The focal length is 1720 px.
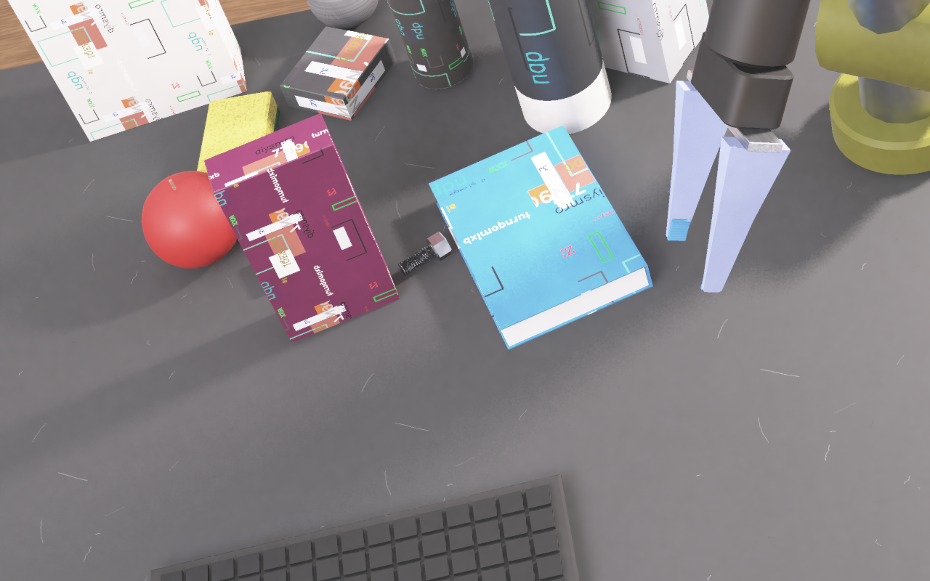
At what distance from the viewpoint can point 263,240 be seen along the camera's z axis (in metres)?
1.266

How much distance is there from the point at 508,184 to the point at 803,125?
0.783ft

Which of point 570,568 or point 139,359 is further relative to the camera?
point 139,359

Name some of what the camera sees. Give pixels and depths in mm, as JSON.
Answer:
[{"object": "box", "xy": [338, 72], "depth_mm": 1504}]

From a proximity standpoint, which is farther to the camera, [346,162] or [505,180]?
[346,162]

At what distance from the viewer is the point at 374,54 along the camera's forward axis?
150.8cm

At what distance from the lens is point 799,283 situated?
1.263 metres

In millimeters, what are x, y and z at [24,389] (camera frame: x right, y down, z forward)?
(-356, 80, 1390)

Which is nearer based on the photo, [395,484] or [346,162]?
[395,484]

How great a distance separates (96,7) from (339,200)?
1.142ft

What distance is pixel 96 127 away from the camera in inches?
61.34

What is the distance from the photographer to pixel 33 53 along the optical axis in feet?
10.382

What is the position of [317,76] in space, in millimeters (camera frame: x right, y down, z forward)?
(-129, -187, 1508)

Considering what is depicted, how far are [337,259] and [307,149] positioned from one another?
110 mm

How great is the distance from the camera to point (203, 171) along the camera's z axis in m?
1.468

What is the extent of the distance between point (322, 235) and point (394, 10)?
0.252 m

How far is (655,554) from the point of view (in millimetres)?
1147

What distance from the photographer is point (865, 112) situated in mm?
1308
